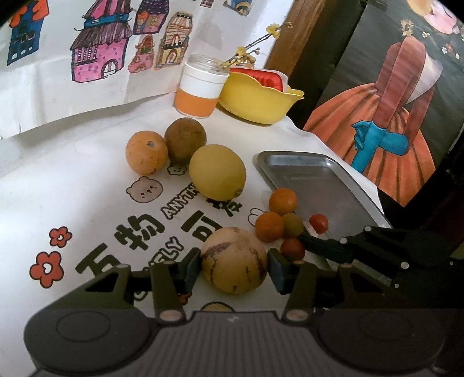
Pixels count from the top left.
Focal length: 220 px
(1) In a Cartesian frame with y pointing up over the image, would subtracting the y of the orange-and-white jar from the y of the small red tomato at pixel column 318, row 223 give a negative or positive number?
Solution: Negative.
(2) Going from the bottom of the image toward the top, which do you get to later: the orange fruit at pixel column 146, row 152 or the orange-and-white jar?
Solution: The orange-and-white jar.
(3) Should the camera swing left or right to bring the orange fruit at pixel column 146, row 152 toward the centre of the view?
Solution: Left.
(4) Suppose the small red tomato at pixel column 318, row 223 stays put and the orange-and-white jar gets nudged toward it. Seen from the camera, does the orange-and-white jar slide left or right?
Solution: Right.
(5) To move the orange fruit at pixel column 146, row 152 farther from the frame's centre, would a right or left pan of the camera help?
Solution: Right.
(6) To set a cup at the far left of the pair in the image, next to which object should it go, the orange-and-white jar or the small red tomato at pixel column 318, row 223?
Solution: The orange-and-white jar.
